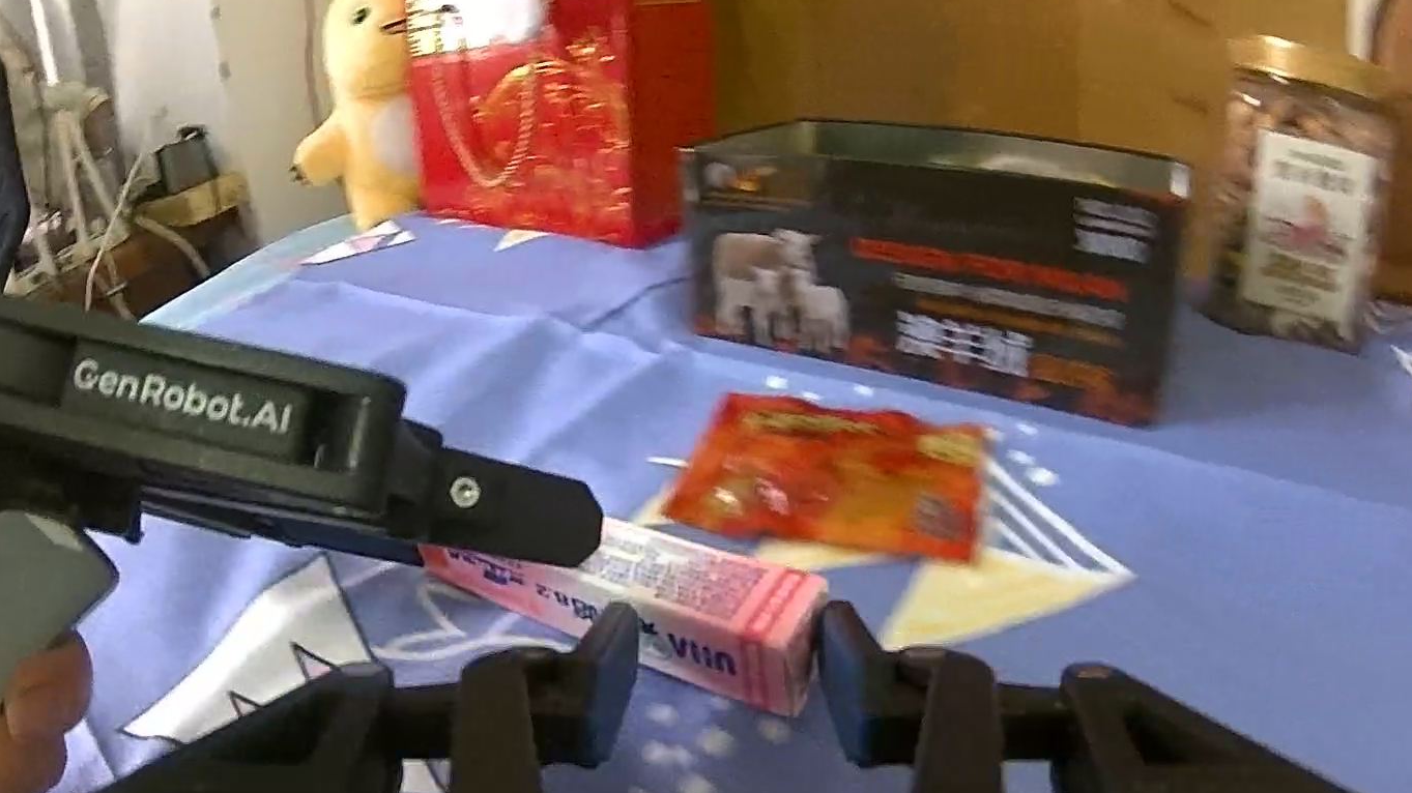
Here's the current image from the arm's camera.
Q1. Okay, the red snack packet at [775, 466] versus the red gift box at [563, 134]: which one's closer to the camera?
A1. The red snack packet is in front.

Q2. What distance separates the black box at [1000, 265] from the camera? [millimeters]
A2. Estimated at 249 millimeters.

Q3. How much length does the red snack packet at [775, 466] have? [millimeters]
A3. 88 millimeters end to end.

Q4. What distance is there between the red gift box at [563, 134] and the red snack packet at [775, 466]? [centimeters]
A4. Best guess: 31.9 centimeters.

